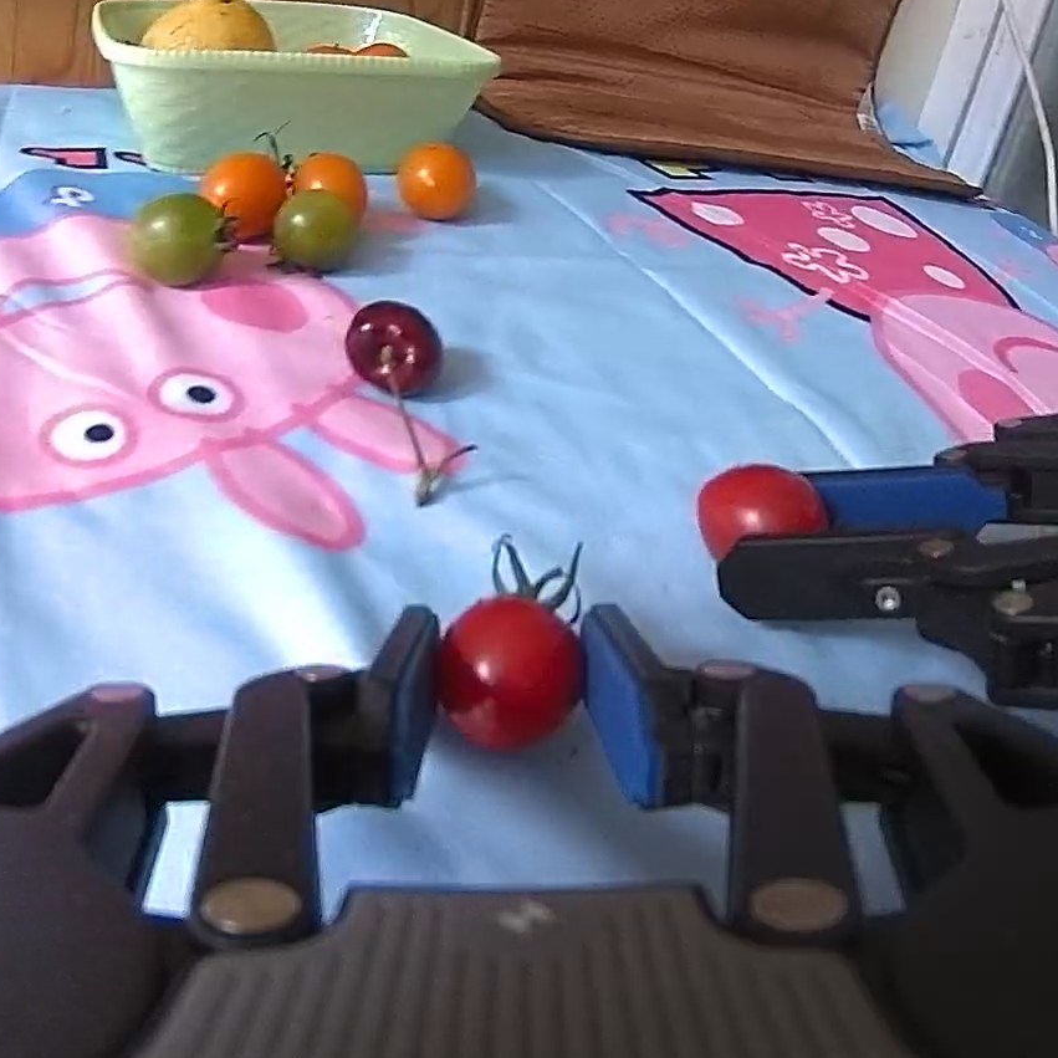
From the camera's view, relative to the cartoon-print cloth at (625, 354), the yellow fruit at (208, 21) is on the left.
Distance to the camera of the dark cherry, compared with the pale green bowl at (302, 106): closer.
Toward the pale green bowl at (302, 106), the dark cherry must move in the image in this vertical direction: up.
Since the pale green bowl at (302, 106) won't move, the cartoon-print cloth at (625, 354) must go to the left in the image to meet it.
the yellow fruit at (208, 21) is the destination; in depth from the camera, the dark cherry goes farther
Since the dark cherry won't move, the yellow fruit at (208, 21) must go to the right in the image to meet it.
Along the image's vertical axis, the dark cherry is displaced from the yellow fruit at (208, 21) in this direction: down.
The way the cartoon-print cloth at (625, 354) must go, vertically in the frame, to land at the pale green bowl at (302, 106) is up.
